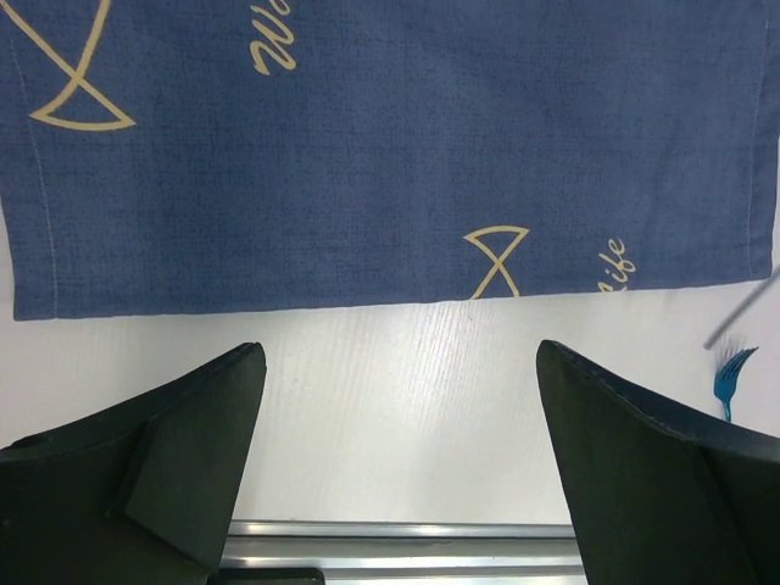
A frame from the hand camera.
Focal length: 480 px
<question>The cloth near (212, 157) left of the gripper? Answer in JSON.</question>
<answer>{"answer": true}</answer>
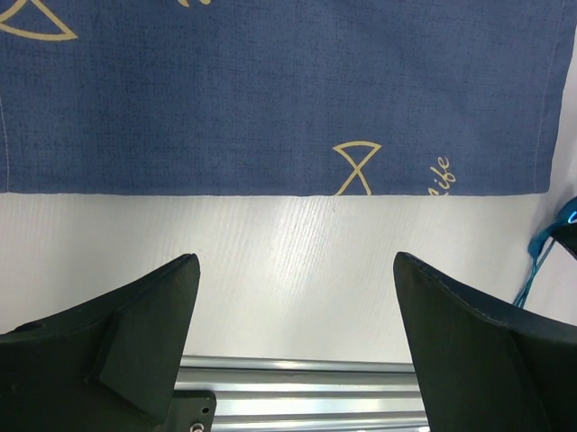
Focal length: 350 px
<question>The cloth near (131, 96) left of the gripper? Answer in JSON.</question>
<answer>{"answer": true}</answer>
